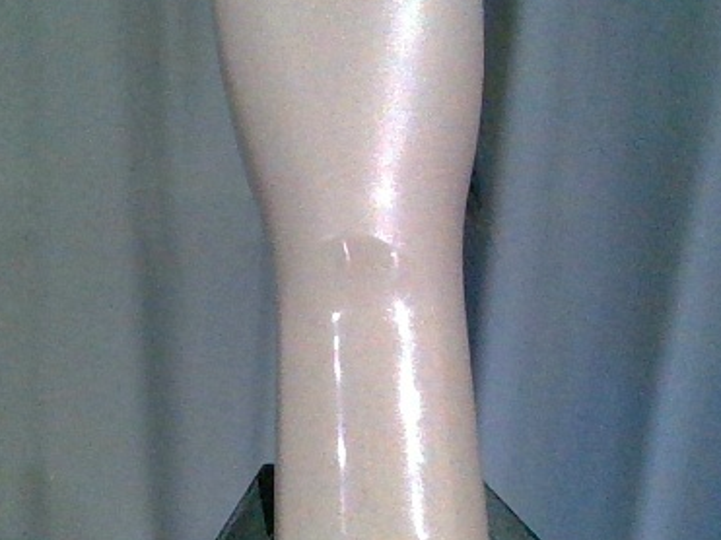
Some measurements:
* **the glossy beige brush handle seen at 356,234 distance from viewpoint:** 9.0 centimetres.
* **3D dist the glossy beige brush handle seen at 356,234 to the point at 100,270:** 57.1 centimetres.
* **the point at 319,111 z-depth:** 9.6 centimetres.
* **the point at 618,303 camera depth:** 65.7 centimetres.
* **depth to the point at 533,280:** 64.9 centimetres.
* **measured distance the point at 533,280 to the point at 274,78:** 57.2 centimetres.
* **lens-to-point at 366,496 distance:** 7.8 centimetres.
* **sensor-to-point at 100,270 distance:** 62.0 centimetres.
